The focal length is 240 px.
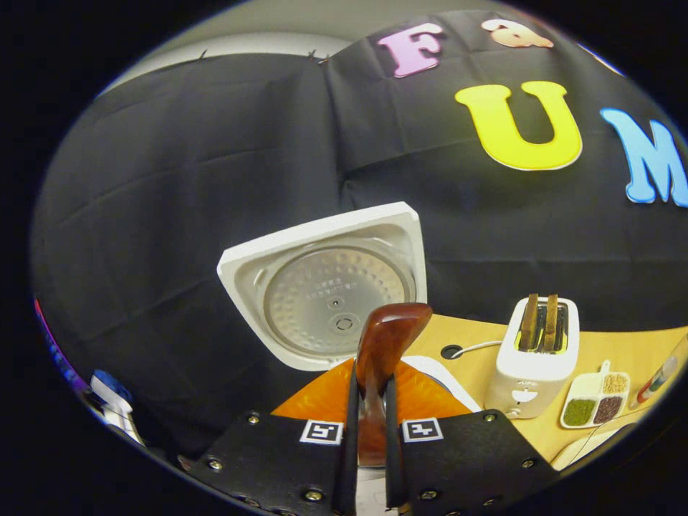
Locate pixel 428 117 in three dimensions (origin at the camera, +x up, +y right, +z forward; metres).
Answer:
(0.465, 0.228, 0.515)

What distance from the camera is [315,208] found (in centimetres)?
81.6

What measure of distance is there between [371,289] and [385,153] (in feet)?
1.958

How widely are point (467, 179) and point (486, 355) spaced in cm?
50.5

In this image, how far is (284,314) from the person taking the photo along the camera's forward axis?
25.9cm

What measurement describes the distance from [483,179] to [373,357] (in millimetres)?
589

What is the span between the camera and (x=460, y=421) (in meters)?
0.058

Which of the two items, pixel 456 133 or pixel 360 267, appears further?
pixel 456 133

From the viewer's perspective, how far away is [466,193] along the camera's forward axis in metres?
0.531

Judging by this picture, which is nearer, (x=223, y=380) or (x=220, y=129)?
(x=220, y=129)

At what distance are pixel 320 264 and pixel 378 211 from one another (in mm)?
88

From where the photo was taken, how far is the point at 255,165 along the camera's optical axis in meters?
0.675

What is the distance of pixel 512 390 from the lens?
0.202m

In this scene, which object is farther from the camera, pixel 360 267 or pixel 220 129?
pixel 220 129

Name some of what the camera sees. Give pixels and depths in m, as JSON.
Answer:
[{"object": "brown wooden spoon", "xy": [384, 340], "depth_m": 0.096}, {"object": "white toaster", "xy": [540, 355], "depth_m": 0.196}, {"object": "tan table", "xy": [476, 337], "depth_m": 0.465}]

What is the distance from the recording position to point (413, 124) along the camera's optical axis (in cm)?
55.6

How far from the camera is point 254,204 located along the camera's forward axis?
707 millimetres

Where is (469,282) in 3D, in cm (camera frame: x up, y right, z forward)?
(-8.4, 37.2, 61.1)
